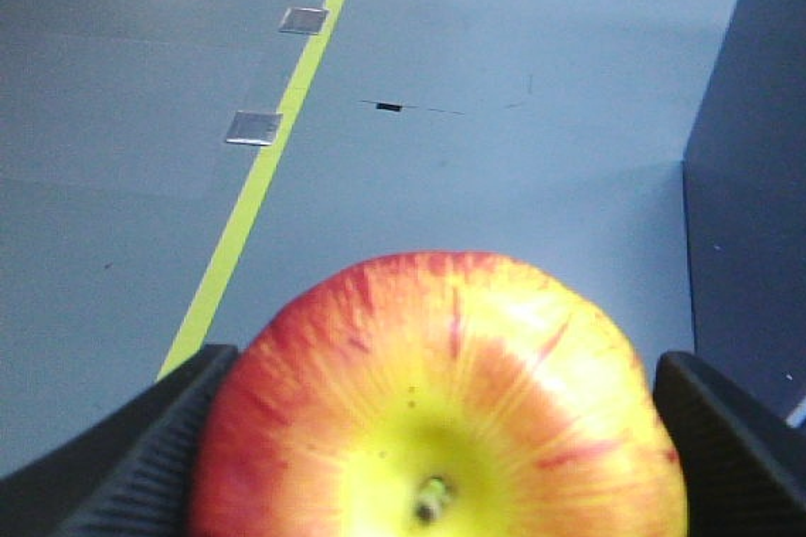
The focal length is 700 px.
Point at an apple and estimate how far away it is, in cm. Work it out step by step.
Location: (439, 420)
Edges: (208, 419), (659, 419)
Size in the image = 659 - 208 = 451 px
Actual size ≈ 6.8 cm
Distance = focal length · actual size / size in the image = 700 · 6.8 / 451 = 10.6 cm
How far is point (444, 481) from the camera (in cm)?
10.2
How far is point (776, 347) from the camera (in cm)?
95.0
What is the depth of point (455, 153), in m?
1.679
